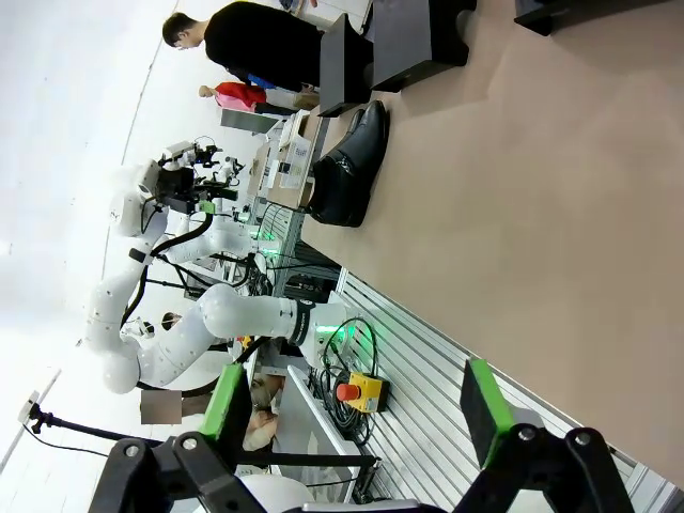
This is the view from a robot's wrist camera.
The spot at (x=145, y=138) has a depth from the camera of 426.6 cm.
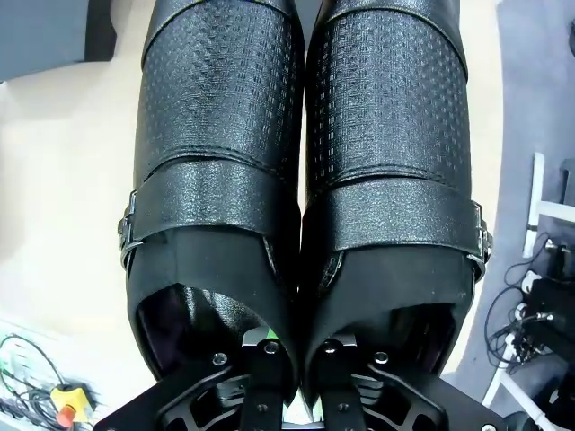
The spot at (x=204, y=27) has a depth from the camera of 10.7 cm.
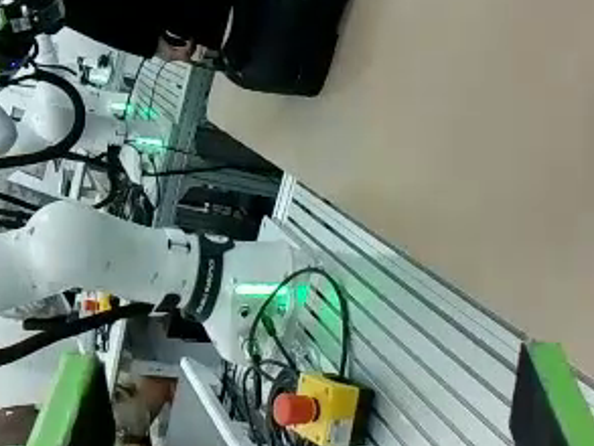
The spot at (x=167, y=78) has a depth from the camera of 225.6 cm.
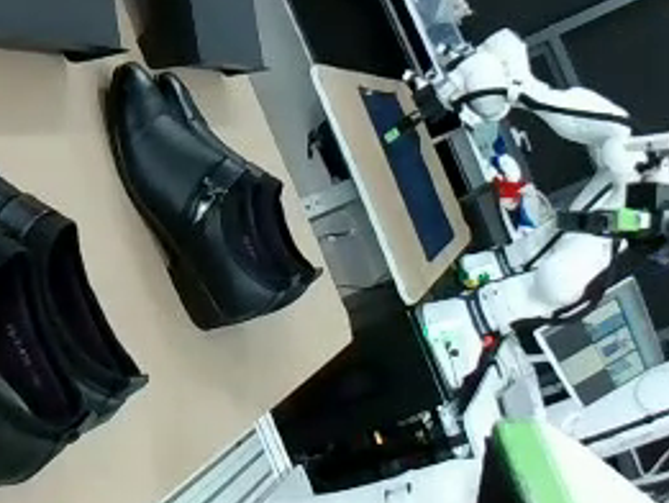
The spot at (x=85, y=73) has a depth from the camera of 83.7 cm.
